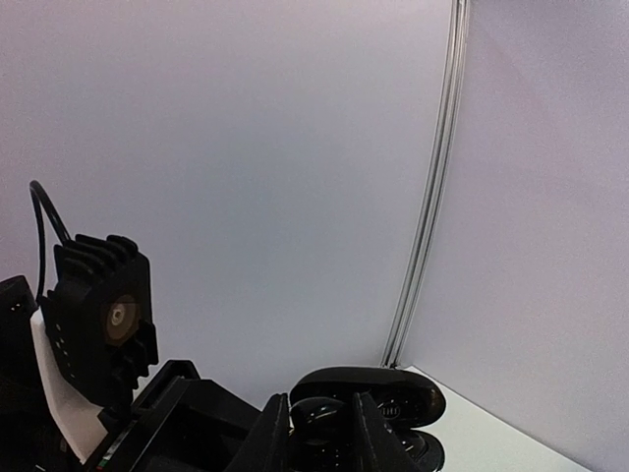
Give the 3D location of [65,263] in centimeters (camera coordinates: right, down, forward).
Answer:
(-6.8, 0.8, 7.3)

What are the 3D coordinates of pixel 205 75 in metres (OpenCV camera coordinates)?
(-0.146, -0.211, 0.394)

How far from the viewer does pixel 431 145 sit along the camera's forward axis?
2.287ft

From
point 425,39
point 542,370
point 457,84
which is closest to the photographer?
point 542,370

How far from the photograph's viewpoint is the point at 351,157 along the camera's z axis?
0.575m

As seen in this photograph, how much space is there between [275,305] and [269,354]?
10.1cm

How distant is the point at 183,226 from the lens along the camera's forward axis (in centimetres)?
43.4

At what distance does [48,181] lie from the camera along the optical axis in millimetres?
311

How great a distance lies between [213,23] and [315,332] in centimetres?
56.1

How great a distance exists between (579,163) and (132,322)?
67.7cm

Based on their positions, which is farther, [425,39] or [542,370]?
[425,39]

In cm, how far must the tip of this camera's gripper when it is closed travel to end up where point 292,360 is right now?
56.5

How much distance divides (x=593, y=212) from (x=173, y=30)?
0.721m

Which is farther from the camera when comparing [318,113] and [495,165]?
[495,165]

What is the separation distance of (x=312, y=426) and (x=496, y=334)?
0.653 metres

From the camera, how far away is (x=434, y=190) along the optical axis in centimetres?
71.4

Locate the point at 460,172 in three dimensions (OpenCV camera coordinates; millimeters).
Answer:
(315, -136, 679)

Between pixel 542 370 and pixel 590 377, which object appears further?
pixel 542 370

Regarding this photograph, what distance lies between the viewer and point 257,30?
1.359 ft

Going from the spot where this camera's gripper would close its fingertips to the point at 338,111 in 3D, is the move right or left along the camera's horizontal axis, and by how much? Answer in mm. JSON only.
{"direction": "right", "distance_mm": 36}

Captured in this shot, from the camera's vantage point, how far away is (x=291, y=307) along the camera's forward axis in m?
0.586

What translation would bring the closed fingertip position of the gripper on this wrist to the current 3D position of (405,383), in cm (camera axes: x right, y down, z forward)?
(2.7, -0.5, 0.5)

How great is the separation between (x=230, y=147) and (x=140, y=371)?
392 millimetres

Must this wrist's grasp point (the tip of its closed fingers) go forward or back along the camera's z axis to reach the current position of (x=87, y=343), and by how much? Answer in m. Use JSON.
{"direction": "back", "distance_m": 0.023}

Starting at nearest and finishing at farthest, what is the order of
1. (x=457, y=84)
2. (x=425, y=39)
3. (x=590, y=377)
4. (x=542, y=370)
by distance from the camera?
(x=590, y=377), (x=542, y=370), (x=425, y=39), (x=457, y=84)

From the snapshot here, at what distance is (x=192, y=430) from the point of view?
12.1 centimetres

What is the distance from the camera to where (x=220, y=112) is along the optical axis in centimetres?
42.3
